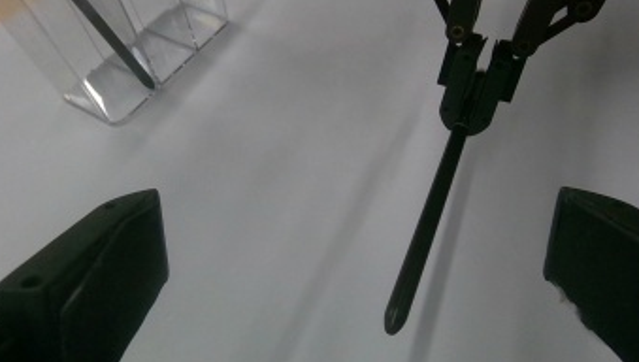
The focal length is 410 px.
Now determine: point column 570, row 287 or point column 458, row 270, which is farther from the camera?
Looks like point column 458, row 270.

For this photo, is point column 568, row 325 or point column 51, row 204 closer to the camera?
Pretty sure it's point column 568, row 325.

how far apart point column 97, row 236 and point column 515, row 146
Somewhere around 24.3 centimeters.

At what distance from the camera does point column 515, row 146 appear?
It's about 25.1 centimeters away.

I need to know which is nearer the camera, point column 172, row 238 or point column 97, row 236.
Point column 97, row 236 is the nearer one.

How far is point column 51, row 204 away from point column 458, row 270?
Approximately 23.1 centimeters.

